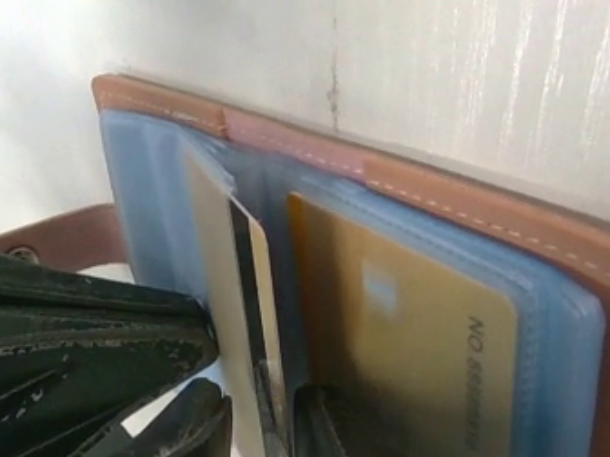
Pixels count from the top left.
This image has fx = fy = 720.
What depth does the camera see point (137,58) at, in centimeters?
Somewhere near 17.5 cm.
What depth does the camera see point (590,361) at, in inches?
3.6 in from the camera.
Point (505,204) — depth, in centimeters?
9.8 cm or so.
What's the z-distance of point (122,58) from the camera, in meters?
The camera is 0.182 m from point (122,58).
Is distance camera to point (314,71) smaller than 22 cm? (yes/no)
yes
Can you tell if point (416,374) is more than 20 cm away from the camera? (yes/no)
no
